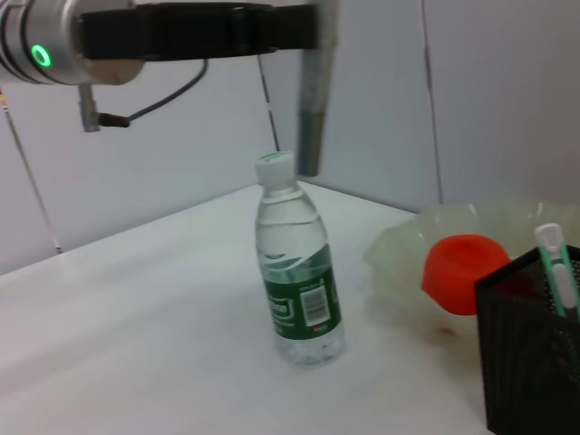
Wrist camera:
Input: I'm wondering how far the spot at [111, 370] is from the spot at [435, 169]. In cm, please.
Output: ~43.0 centimeters
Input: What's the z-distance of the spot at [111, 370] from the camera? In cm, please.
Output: ~52.0 centimeters
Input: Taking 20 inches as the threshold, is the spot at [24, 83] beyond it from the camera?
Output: yes
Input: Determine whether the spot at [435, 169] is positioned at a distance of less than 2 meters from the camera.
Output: yes
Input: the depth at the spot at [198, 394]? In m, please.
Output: ~0.459 meters
